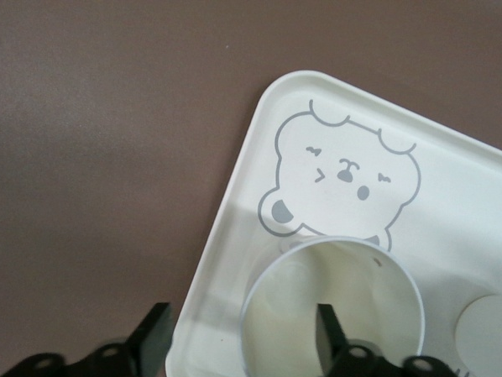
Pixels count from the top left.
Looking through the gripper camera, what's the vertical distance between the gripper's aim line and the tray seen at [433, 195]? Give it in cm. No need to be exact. 6 cm up.
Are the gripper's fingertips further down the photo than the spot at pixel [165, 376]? No.
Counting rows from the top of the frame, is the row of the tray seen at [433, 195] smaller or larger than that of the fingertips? The row number is smaller for the tray seen at [433, 195].
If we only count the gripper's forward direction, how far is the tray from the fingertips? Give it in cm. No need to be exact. 6 cm from the fingertips.
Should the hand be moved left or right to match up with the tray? Right, I think.
